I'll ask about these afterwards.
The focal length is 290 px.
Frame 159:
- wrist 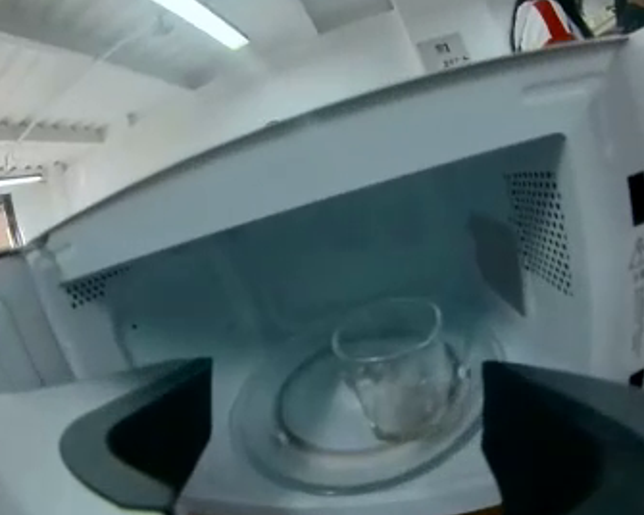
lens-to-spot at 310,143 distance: 0.3 ft
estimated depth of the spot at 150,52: 7.7 ft
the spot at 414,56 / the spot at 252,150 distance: 10.3 ft
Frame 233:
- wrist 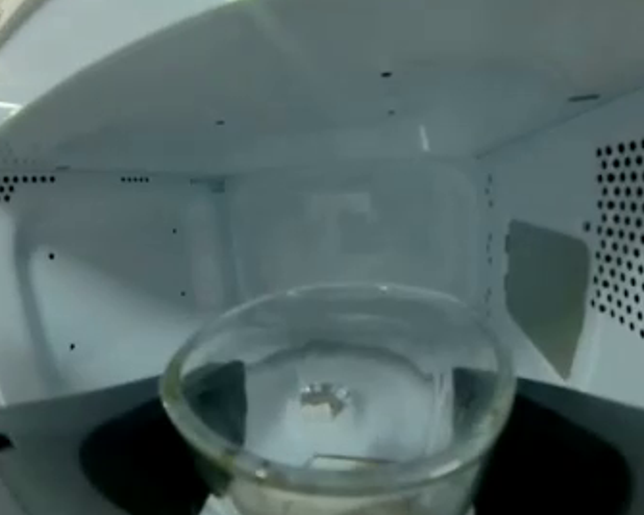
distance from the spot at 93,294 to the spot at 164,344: 0.3 ft
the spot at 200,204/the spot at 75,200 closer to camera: The spot at 75,200
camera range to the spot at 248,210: 1.2 ft
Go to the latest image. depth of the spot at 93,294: 0.7 ft
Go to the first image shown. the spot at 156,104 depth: 11.1 ft
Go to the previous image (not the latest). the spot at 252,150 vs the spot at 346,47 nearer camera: The spot at 252,150
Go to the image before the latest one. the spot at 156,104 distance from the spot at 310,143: 14.8 ft
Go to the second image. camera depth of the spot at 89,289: 0.7 ft
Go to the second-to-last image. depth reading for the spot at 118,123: 11.9 ft
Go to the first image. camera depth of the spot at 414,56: 7.8 ft
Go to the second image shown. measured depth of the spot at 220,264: 1.2 ft
